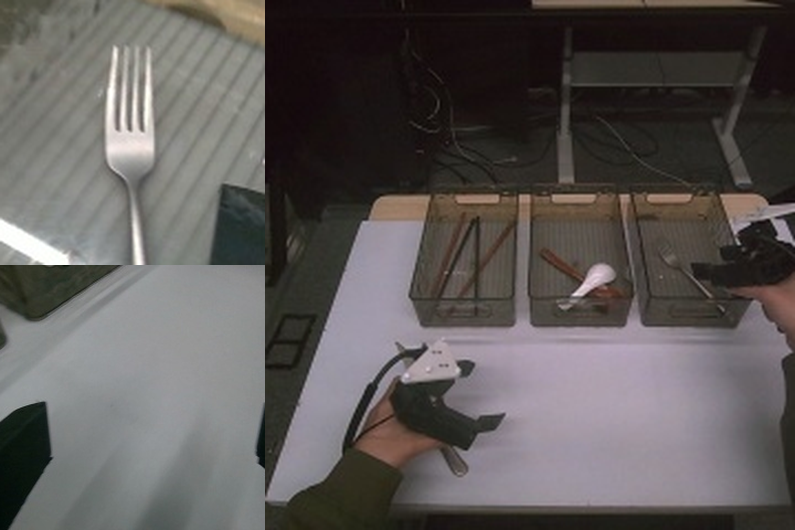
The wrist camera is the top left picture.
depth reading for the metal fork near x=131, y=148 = 0.227 metres
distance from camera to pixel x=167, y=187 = 0.222 metres
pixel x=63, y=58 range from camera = 0.259 metres
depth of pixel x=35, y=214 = 0.203 metres
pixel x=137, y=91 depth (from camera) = 0.251 metres
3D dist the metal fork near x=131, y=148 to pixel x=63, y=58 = 0.069 metres
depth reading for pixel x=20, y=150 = 0.221 metres
